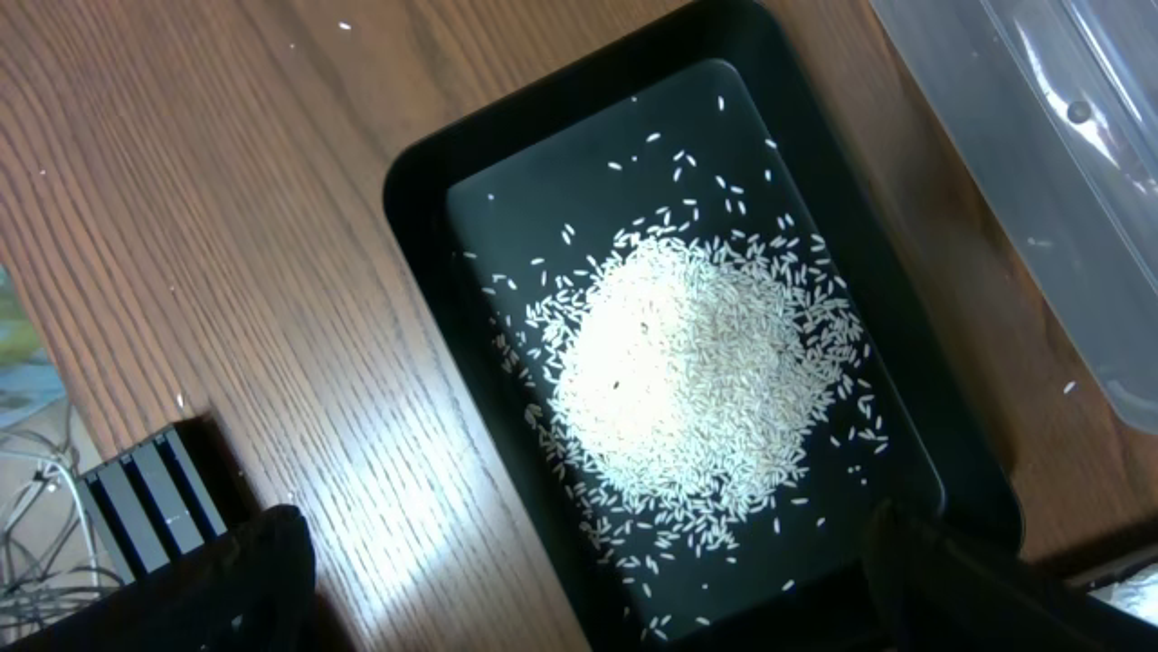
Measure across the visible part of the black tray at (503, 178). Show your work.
True size ≈ 19.8 cm
Opposite edges: (505, 461), (897, 267)
Apparent size = sqrt((897 - 505)^2 + (461 - 267)^2) = 437 px
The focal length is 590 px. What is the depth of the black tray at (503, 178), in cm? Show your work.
Depth = focal length * true size / apparent size = 590 * 19.8 / 437 = 26.7 cm
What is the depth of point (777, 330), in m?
0.280
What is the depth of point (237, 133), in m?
0.299
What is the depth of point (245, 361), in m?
0.298
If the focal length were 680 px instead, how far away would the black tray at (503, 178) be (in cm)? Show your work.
Depth = focal length * true size / apparent size = 680 * 19.8 / 437 = 30.8 cm
